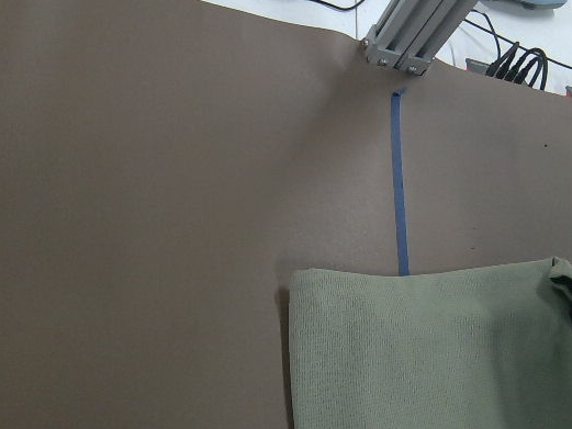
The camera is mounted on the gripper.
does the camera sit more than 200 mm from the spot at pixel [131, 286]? yep
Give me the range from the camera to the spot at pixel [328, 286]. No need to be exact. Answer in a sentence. From the lens, the spot at pixel [328, 286] is about 408 mm away.
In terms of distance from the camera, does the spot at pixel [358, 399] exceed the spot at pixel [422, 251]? nope
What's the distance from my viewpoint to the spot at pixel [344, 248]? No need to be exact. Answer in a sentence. The camera depth at the spot at pixel [344, 248] is 433 mm.
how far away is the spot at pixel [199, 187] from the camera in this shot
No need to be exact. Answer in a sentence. Relative to the camera, the spot at pixel [199, 187] sits at a depth of 417 mm.
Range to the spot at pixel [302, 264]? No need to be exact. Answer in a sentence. Judging by eye, the spot at pixel [302, 264] is 417 mm from the camera.
